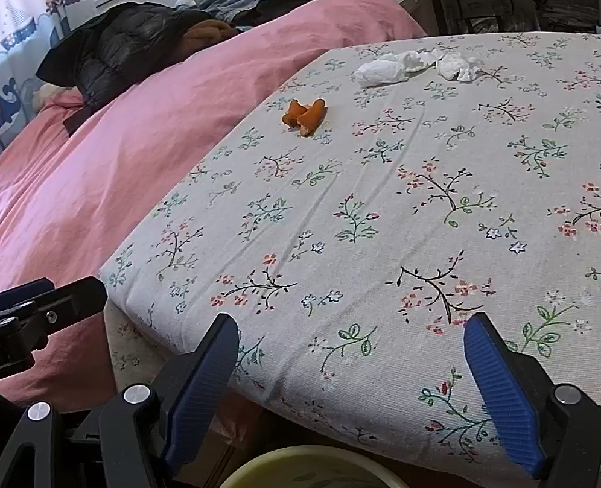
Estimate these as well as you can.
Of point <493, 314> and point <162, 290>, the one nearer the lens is point <493, 314>.
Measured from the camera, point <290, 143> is 367 mm away.
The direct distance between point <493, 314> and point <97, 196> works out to 416 mm.
